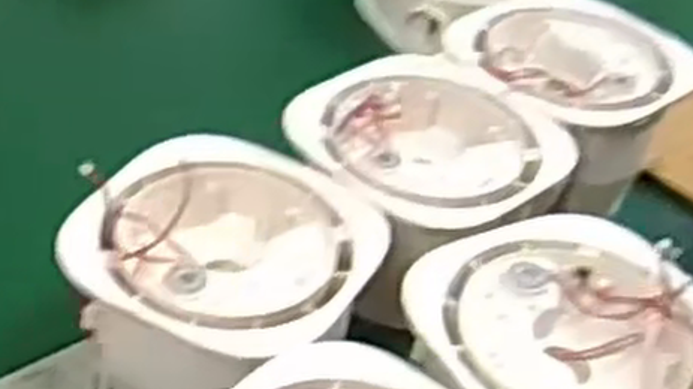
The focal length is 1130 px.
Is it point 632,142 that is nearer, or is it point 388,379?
point 388,379

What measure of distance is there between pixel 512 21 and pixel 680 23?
121.8 cm

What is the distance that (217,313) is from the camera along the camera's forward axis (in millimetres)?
507

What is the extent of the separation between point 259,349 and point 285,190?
4.39 inches

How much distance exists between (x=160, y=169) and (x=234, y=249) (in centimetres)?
5.5

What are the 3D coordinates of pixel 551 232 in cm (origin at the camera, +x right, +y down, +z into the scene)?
(10.1, 1.9, 56.9)

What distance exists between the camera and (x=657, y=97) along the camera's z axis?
69.1cm

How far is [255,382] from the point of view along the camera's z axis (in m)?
0.469

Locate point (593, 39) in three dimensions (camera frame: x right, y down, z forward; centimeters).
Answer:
(15.7, -9.9, 74.2)

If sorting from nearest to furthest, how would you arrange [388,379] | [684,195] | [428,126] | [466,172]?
[388,379] → [466,172] → [428,126] → [684,195]

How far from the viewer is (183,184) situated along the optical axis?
1.846ft

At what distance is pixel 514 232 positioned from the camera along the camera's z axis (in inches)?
22.46

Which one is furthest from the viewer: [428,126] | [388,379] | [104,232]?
[428,126]

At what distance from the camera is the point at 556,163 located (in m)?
0.626

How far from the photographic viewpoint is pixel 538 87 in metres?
0.710

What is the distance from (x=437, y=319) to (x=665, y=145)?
1.205 feet

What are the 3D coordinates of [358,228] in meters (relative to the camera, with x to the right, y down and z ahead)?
(0.006, 0.017, 0.561)

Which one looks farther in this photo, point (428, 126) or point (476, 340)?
point (428, 126)

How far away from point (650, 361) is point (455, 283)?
96 mm

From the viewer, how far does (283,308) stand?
517 millimetres

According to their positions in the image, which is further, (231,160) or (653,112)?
(653,112)

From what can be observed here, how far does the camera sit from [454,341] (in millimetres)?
509

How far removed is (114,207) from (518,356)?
205 millimetres
